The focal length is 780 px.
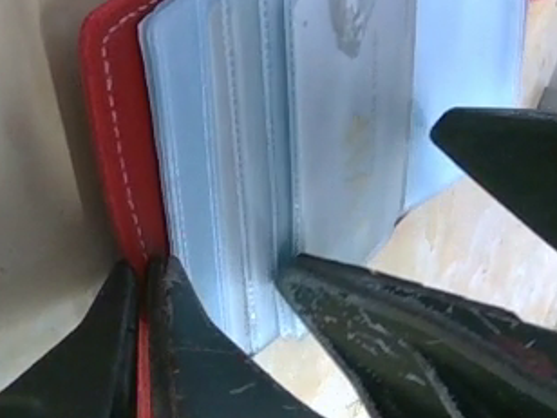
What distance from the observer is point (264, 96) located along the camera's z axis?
0.511 feet

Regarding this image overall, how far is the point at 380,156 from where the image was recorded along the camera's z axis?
7.93 inches

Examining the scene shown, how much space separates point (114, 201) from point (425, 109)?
0.347 feet

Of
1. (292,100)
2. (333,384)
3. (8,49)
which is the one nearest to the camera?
(8,49)

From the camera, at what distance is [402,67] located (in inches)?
7.79

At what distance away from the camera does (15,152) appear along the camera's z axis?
4.86 inches

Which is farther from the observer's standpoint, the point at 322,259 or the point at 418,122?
the point at 418,122

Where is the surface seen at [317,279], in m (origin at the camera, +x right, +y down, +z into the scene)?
(0.007, 0.015, 0.170)

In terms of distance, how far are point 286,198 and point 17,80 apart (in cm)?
7.1

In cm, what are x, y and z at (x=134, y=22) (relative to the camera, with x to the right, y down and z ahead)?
(-2.4, -3.1, 12.7)

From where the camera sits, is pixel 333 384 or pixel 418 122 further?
pixel 333 384

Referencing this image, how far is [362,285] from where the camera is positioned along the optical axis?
6.43 inches

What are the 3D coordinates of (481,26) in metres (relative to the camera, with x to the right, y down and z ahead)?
(0.056, -0.051, 0.229)

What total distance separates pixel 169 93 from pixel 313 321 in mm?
68

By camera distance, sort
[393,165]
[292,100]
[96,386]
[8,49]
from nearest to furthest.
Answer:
[96,386]
[8,49]
[292,100]
[393,165]

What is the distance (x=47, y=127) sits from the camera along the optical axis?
0.419ft

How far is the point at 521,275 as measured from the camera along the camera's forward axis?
38.3 centimetres

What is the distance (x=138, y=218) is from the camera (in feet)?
0.46

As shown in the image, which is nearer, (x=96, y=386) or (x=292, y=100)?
(x=96, y=386)

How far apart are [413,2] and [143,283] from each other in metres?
0.10

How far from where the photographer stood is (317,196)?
0.18m

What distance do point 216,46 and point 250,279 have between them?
5.5cm

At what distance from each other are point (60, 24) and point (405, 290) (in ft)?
0.27
